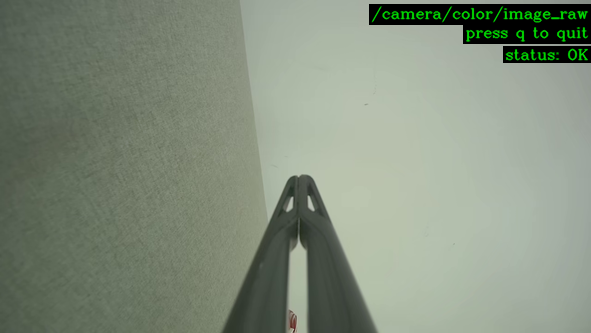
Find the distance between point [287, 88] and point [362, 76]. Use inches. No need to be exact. 7
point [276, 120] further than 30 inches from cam nope
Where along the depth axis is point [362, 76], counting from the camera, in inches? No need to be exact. 19
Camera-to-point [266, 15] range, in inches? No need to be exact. 19
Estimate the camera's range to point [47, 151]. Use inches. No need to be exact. 4
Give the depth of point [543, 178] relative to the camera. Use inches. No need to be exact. 20
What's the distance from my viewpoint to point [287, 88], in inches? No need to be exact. 21
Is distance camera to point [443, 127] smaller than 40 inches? yep
